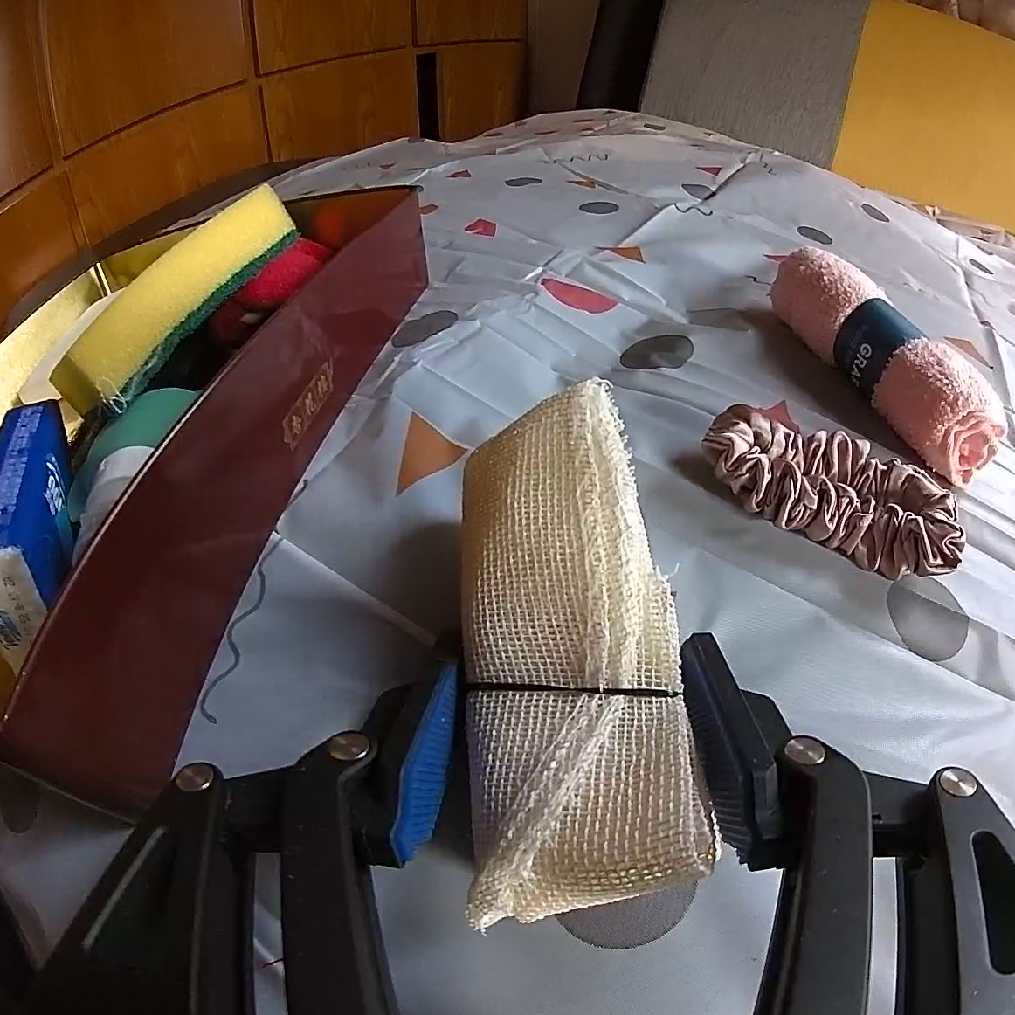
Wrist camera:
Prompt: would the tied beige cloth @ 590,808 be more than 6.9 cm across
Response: no

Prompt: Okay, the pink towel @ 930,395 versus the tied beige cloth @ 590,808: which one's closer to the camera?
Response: the tied beige cloth

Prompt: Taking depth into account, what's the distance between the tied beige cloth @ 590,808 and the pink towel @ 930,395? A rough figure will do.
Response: 0.17 m

